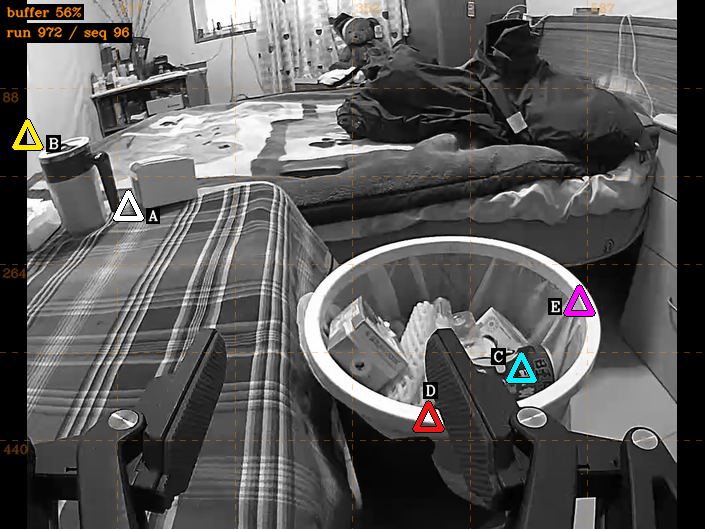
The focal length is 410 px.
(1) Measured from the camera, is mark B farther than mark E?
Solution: Yep
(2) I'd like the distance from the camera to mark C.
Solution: Roughly 28.4 centimetres
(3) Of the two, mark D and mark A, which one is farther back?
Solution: Mark A
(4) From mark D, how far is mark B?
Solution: Roughly 223.0 centimetres
